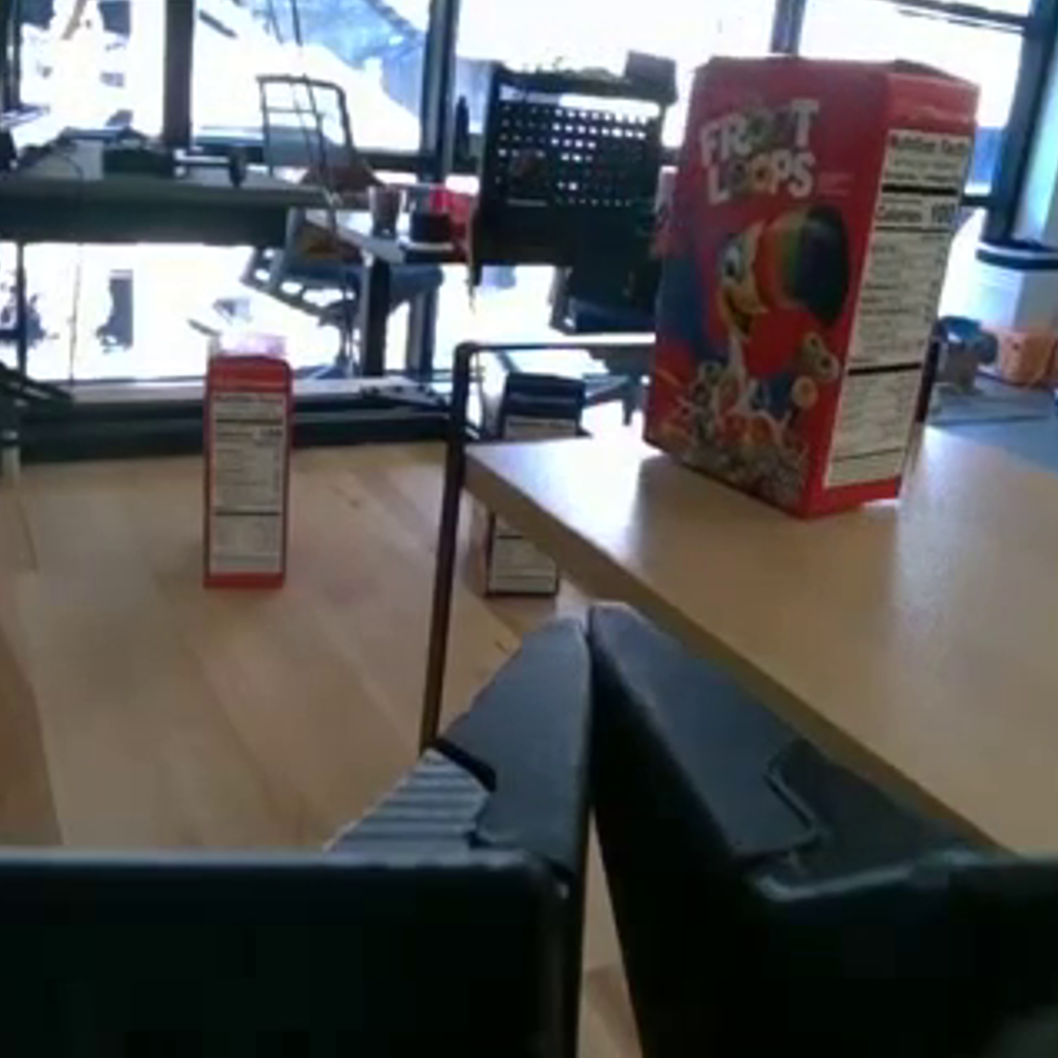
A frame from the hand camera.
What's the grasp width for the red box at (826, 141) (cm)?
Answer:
8.2
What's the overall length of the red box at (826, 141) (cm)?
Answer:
12.1
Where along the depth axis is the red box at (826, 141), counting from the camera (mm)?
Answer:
291
